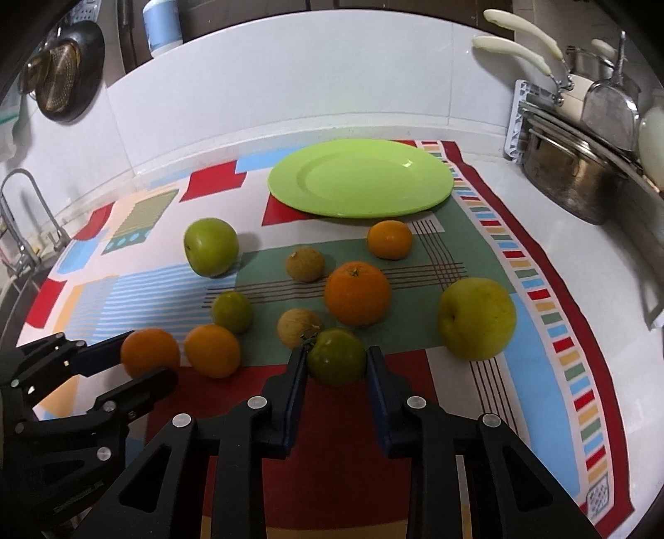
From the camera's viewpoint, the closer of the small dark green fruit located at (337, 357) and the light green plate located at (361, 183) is the small dark green fruit.
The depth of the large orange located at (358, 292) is 0.15 meters.
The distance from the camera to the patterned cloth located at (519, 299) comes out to 0.17 meters.
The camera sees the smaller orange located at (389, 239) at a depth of 0.19 meters.
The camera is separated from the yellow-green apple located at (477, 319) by 0.12 meters.
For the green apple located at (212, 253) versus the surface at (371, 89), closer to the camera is the green apple located at (212, 253).
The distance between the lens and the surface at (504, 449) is 0.05 meters.
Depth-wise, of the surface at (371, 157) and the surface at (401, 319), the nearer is the surface at (401, 319).
